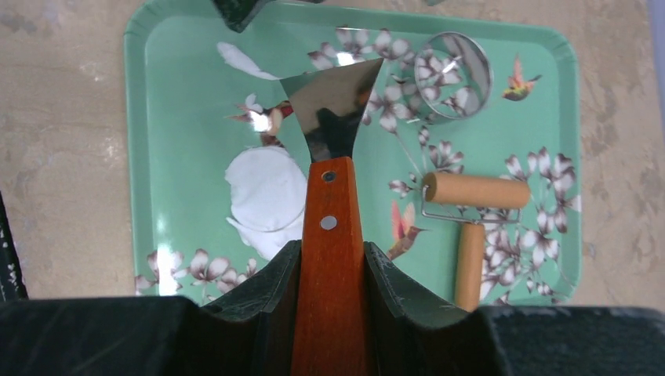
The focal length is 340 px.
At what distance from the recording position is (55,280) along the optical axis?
274 millimetres

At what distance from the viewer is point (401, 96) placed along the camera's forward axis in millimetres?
337

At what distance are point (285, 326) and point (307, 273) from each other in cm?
3.4

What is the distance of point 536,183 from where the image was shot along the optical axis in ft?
1.245

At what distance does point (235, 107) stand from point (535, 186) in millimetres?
328

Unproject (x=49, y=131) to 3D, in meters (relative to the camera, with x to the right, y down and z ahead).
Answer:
(-0.233, -0.050, 0.271)

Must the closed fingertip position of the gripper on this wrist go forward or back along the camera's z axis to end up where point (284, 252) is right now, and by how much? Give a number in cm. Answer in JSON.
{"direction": "back", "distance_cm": 2.0}

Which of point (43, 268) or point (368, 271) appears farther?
point (43, 268)

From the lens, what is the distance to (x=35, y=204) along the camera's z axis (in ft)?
0.883

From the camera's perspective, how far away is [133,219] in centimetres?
27.1

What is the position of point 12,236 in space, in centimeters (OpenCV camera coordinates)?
(-25.8, 3.5, 26.6)

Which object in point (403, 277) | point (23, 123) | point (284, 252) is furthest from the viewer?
point (23, 123)

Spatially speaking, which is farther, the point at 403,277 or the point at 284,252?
the point at 284,252

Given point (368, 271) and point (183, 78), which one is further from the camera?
point (183, 78)

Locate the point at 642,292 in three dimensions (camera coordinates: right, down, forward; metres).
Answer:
(0.383, 0.126, 0.425)

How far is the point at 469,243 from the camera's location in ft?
1.096

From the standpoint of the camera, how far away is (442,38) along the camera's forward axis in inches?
13.45

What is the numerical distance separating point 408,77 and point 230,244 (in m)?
0.233

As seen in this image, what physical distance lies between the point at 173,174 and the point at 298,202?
0.109 m

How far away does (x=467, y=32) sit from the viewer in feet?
1.160

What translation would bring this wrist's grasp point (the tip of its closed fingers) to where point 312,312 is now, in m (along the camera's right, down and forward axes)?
(-0.006, 0.010, -0.046)

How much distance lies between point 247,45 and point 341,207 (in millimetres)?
228

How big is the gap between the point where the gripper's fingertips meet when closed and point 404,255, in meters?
0.208

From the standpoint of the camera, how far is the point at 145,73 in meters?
0.283

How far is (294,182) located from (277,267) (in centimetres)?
20.2

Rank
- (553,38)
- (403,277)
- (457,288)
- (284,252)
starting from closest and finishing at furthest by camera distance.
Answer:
(403,277), (284,252), (457,288), (553,38)

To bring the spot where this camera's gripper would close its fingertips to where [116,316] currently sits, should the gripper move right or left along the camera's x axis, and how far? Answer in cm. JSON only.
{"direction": "left", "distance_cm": 2.0}
